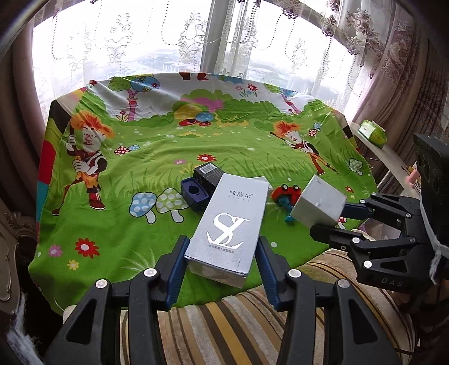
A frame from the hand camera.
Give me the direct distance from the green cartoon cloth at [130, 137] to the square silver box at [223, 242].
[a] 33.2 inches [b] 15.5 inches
[b]
